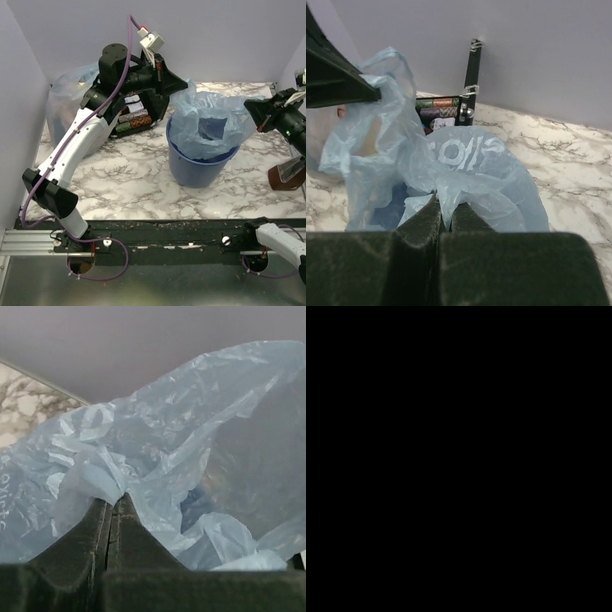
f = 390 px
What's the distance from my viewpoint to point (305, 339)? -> 65.1 cm
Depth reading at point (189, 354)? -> 71.8 cm
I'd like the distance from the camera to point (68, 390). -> 83.8 cm
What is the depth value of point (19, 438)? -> 68.0 cm
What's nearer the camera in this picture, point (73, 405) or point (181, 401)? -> point (181, 401)
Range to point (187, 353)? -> 71.8 cm
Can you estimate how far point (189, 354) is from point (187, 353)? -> 0.4 cm
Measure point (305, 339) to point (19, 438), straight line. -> 52.3 cm
